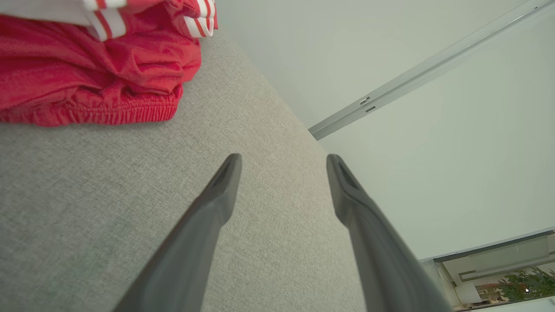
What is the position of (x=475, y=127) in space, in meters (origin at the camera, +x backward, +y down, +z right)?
(-0.580, -0.065, 0.560)

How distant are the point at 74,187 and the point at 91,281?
5.4 cm

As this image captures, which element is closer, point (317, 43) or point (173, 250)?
point (173, 250)

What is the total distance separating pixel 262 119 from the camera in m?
0.315

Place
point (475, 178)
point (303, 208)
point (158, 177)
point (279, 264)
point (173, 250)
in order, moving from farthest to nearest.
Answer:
point (475, 178)
point (303, 208)
point (279, 264)
point (158, 177)
point (173, 250)

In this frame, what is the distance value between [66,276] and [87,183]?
5.1 centimetres

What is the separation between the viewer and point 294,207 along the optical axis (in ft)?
0.911

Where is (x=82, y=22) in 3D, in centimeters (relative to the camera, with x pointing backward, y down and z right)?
(-10.5, -6.7, -10.2)

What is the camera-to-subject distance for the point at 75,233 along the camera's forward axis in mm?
114

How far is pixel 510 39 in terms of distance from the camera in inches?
18.47

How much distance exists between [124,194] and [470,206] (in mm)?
943

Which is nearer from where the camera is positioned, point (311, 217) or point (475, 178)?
point (311, 217)

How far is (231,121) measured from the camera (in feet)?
0.837

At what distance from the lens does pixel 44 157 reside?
0.115 metres

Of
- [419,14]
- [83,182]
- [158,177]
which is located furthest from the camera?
[419,14]

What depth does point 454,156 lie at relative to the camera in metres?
0.628

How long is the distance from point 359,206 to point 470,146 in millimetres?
753

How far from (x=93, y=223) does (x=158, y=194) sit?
0.139 feet

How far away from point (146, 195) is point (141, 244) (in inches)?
1.30

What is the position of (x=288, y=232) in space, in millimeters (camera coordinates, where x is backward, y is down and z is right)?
(-247, 96, 13)

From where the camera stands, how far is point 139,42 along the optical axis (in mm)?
135

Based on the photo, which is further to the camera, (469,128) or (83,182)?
(469,128)

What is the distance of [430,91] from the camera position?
57.3 cm
